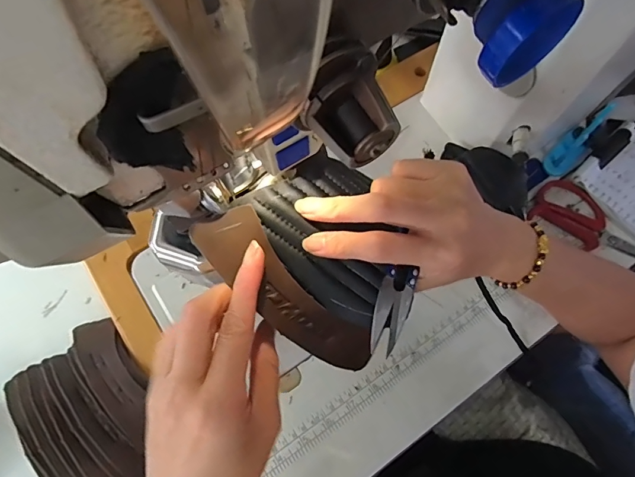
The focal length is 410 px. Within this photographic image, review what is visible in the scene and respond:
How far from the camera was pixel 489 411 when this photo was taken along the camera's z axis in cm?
49.2

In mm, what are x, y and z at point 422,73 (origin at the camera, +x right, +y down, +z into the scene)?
(127, -199, 480)

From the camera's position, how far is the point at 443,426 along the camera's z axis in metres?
0.508

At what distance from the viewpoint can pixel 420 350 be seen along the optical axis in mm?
379

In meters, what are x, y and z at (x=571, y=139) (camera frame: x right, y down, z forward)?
(0.292, -0.114, 0.443)

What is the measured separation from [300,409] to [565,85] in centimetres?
35.6

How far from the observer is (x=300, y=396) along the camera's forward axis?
0.375m

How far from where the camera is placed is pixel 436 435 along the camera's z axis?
507mm

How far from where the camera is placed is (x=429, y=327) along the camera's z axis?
38.8 centimetres

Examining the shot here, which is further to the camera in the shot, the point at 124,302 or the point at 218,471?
the point at 124,302

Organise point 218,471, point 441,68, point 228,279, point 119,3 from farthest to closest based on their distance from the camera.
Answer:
point 441,68 > point 228,279 > point 218,471 > point 119,3

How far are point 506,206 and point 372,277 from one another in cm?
22.7

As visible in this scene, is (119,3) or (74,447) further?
(74,447)

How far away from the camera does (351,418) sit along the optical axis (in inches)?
14.20

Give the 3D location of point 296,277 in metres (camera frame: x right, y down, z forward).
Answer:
(-0.012, 0.024, 0.246)

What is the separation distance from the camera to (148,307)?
40.7cm

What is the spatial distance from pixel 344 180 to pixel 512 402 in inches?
16.62

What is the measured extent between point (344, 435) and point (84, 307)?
28.4cm

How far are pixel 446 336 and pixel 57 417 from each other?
0.341 m

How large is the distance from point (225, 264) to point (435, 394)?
0.790 ft

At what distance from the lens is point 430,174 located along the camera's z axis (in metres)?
0.236

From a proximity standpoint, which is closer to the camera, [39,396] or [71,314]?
[39,396]

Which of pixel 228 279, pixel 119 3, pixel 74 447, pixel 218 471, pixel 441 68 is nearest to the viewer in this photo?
pixel 119 3
